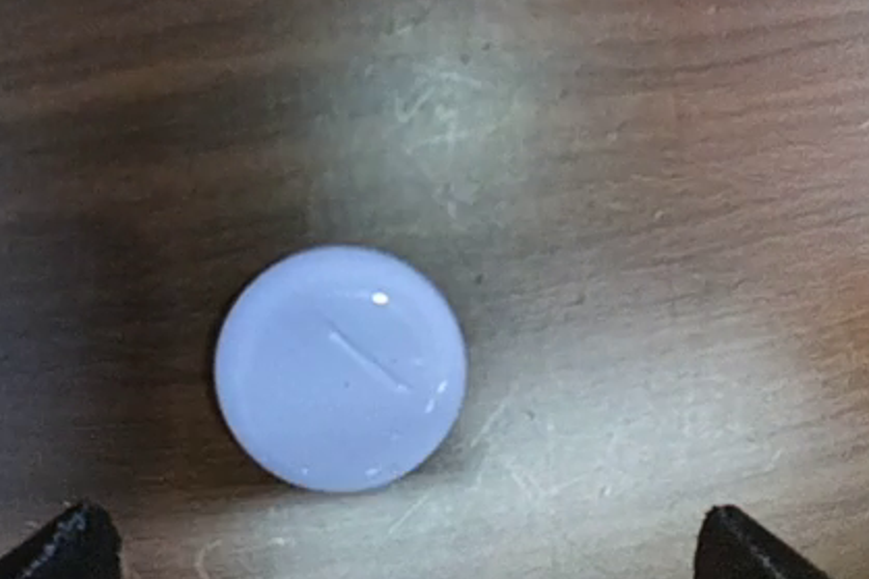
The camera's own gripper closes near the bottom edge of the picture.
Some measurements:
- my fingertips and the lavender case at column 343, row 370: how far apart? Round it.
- approximately 4 centimeters
